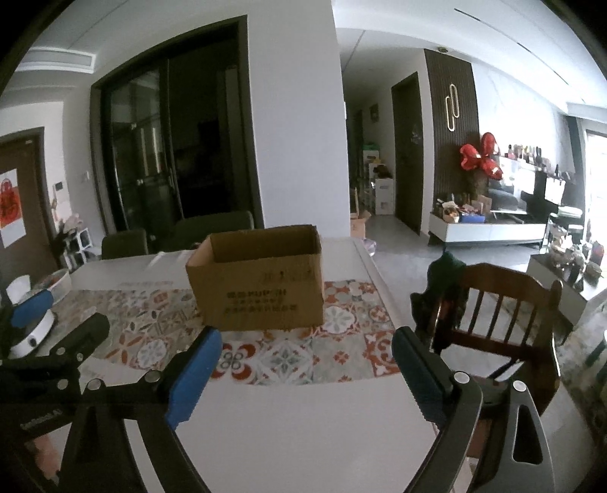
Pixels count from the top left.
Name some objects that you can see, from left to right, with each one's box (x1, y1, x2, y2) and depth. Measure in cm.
- patterned table runner: [38, 280, 398, 385]; 43.5 cm
- dark green chair: [101, 229, 149, 260]; 86.3 cm
- dark green chair: [163, 210, 254, 251]; 87.9 cm
- brown cardboard box: [186, 225, 324, 331]; 36.5 cm
- brown cardboard box: [350, 188, 371, 239]; 197.4 cm
- white storage box: [362, 150, 379, 164]; 375.2 cm
- white storage box: [373, 178, 394, 215]; 337.6 cm
- white tv cabinet: [429, 214, 546, 247]; 196.7 cm
- red foil balloon: [460, 132, 502, 180]; 185.1 cm
- brown cardboard box: [477, 194, 492, 218]; 192.9 cm

